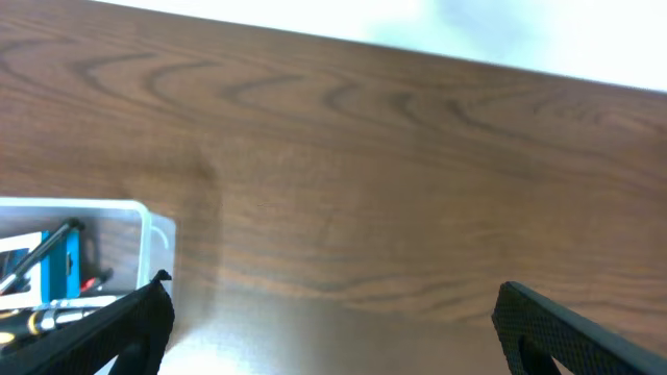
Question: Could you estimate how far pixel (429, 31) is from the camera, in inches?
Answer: It's roughly 16.7 in from the lens.

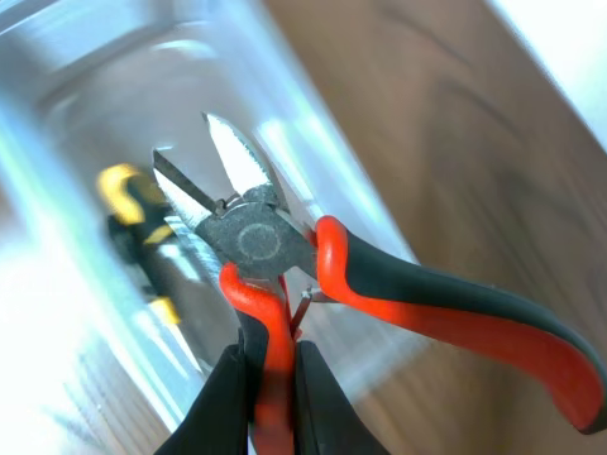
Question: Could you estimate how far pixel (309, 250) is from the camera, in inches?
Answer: It's roughly 3.0 in from the lens.

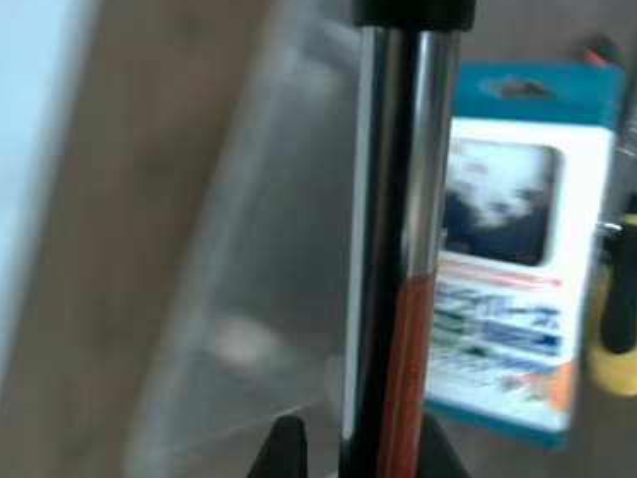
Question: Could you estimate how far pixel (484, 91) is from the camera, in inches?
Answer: It's roughly 8.3 in from the lens.

